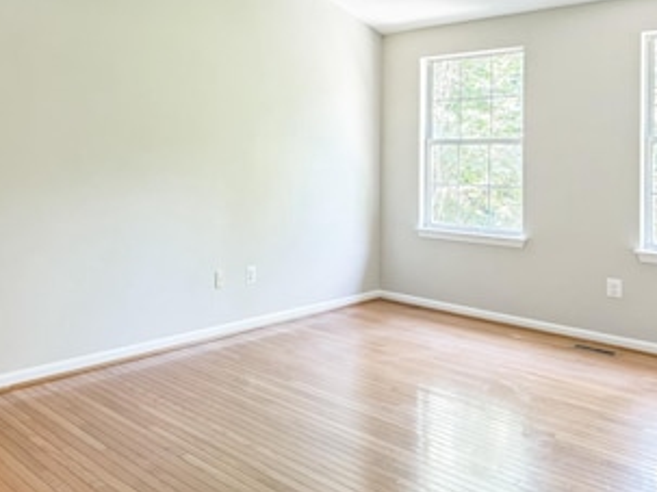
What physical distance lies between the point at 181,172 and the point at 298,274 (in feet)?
4.70

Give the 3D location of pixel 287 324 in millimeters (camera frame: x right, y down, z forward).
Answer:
(-343, 581, 5056)

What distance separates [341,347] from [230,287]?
2.89 ft

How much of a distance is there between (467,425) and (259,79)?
8.94ft

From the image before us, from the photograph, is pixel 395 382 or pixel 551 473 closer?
pixel 551 473

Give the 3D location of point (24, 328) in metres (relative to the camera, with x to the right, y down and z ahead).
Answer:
(-1.72, 0.46, 3.51)

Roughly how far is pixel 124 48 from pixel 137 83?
229mm

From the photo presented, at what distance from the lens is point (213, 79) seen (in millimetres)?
4318

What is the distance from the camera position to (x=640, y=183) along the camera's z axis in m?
4.63

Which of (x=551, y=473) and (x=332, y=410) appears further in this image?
(x=332, y=410)

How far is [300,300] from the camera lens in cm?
526

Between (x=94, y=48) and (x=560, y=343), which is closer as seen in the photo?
(x=94, y=48)

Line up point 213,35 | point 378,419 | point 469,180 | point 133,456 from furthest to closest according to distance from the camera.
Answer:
point 469,180
point 213,35
point 378,419
point 133,456

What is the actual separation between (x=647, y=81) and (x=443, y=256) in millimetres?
1993

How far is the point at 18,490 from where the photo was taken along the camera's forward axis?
2.46 metres

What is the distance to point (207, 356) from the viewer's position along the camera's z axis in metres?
4.20

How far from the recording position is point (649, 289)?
4674 mm

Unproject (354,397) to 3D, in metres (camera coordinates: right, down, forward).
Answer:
(0.12, 0.80, 3.64)

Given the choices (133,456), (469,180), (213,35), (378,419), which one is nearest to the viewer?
(133,456)

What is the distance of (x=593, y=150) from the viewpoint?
4779 millimetres

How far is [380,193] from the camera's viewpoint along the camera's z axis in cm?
596

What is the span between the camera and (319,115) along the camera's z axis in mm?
5212

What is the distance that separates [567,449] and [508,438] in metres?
0.24
